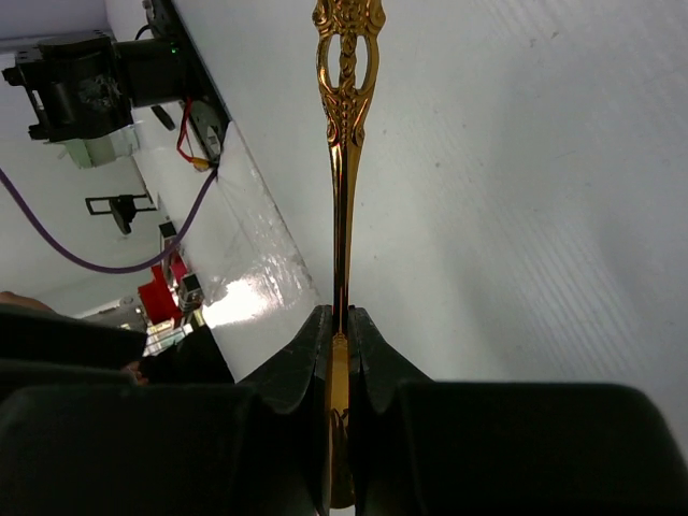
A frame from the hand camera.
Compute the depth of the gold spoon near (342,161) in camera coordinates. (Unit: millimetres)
About 121 mm from the camera.
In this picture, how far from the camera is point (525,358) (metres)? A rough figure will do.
The camera is 0.20 m from point (525,358).
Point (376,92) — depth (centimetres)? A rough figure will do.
Somewhere near 22 cm.
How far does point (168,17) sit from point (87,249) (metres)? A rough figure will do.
About 3.78 m.
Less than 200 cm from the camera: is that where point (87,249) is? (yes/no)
no
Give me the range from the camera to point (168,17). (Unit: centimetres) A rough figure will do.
Somewhere near 42 cm.
